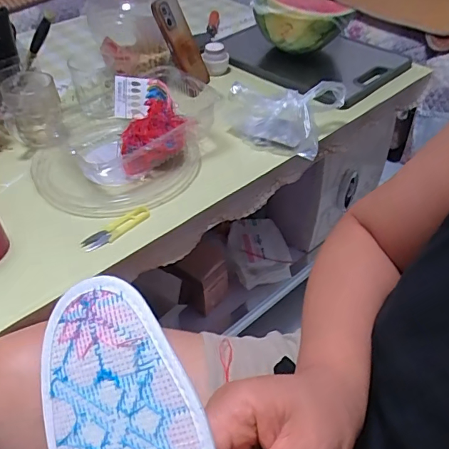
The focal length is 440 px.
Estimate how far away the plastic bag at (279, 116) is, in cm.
68.7
